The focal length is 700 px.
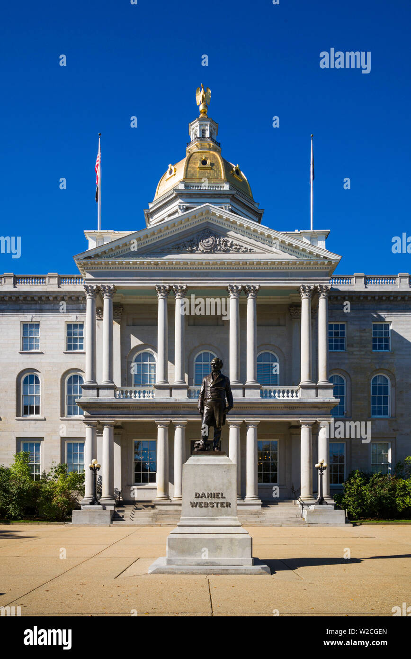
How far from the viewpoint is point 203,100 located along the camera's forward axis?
65250mm

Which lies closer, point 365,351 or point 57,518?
point 57,518

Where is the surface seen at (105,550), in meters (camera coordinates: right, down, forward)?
(-3.31, 7.34, 23.27)

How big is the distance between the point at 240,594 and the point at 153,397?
26683 mm

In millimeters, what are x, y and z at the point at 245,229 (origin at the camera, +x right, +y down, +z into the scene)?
(2407, -5926, 41625)

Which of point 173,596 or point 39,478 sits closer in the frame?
point 173,596

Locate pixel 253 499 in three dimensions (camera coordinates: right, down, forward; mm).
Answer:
(2657, 9479, 39094)

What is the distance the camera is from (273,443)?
4494 cm

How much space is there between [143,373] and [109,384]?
5702mm

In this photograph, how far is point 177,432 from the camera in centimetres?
4031

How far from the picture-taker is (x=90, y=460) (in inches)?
1578

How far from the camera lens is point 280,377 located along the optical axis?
4584 cm

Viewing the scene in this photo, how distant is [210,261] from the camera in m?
41.0

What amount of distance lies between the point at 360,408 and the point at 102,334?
59.1 feet

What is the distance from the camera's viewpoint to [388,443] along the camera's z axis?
47344mm

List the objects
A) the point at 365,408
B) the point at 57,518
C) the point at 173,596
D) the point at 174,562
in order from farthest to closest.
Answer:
the point at 365,408 → the point at 57,518 → the point at 174,562 → the point at 173,596

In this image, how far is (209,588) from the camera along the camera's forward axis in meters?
14.9

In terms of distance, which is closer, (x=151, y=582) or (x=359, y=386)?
(x=151, y=582)

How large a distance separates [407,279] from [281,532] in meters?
23.9

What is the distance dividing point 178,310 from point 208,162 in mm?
22295

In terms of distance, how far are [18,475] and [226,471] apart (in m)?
26.4

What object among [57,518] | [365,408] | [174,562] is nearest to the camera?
[174,562]

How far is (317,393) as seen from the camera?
40.6 metres
